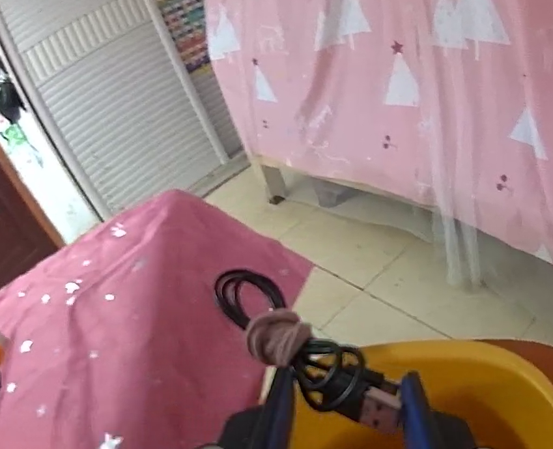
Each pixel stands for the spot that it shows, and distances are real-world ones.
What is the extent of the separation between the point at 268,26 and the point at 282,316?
4.304 ft

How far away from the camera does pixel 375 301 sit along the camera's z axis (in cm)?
116.4

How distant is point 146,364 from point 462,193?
884 mm

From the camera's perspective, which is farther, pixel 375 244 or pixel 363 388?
pixel 375 244

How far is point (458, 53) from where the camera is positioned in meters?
0.78

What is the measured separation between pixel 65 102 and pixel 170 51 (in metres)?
0.60

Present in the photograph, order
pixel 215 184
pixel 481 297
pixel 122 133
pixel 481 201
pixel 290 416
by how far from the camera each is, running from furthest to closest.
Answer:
pixel 215 184, pixel 122 133, pixel 481 297, pixel 481 201, pixel 290 416

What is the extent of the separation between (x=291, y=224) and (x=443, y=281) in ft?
2.40

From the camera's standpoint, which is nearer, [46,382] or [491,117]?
[46,382]

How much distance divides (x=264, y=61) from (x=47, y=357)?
1.29 metres

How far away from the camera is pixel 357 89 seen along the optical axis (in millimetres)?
1081

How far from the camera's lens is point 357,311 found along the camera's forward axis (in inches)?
45.63

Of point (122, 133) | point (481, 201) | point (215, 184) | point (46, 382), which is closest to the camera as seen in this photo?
point (46, 382)

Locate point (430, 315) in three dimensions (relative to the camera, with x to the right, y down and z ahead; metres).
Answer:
(0.426, 0.248, 1.032)

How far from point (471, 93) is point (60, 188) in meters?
2.41

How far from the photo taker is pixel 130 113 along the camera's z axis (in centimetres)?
194.4

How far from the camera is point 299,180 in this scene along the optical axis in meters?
1.90

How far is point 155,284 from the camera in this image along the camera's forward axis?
0.771 ft

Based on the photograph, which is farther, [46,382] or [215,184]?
[215,184]

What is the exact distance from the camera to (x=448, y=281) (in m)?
1.10

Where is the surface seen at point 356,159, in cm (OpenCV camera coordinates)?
(23.7, -20.1, 119.2)

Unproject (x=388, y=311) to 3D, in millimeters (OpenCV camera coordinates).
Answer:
(323, 249, 1111)

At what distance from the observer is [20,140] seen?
211.3 cm
